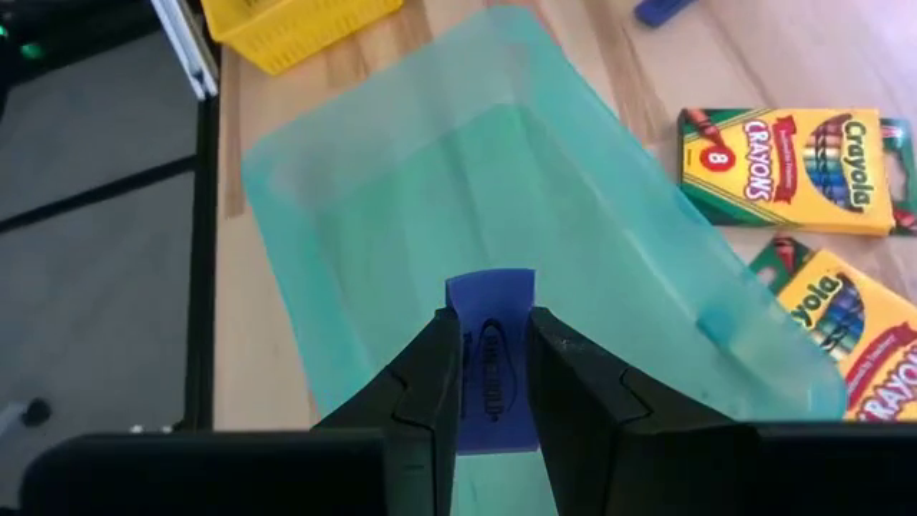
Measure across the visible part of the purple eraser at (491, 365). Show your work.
True size ≈ 4.0 cm
Edges: (489, 270), (494, 452)
Size in the image = √((494 - 489)² + (452 - 270)²) = 182 px
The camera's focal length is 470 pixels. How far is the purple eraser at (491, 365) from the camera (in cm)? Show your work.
Distance = focal length × true size / size in the image = 470 × 4.0 / 182 = 10.3 cm
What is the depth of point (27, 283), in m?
1.220
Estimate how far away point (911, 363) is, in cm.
20.3
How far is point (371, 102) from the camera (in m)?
0.299
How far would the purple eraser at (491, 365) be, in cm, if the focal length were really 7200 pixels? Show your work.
Distance = focal length × true size / size in the image = 7200 × 4.0 / 182 = 158.2 cm
